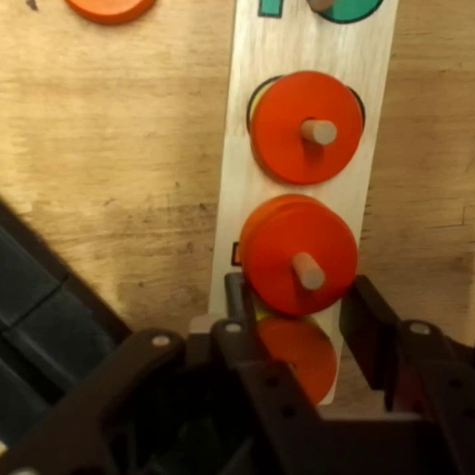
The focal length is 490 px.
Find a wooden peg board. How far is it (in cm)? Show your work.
Position in the image: (286, 42)
Endpoints: (224, 149), (371, 164)
Apparent size = sqrt((371 - 224)^2 + (164 - 149)^2) = 148 px
Real size: about 5.5 cm
Depth = focal length * real size / apparent size = 490 * 5.5 / 148 = 18.2 cm
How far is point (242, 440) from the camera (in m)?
0.093
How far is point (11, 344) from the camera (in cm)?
18.2
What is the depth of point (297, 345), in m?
0.174
